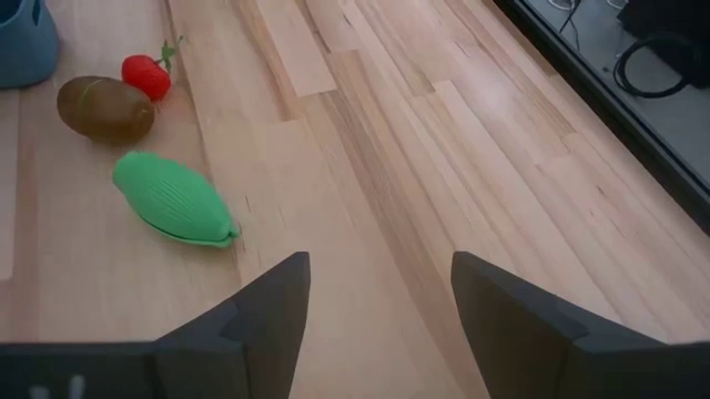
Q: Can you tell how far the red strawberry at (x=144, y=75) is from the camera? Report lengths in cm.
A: 30.3 cm or so.
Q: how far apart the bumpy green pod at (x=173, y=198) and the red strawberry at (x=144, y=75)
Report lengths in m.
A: That's roughly 0.136 m.
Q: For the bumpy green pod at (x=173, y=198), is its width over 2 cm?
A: yes
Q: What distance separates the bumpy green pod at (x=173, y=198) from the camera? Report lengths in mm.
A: Roughly 238 mm from the viewpoint.
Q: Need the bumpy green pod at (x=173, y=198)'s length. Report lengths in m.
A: Maybe 0.090 m.
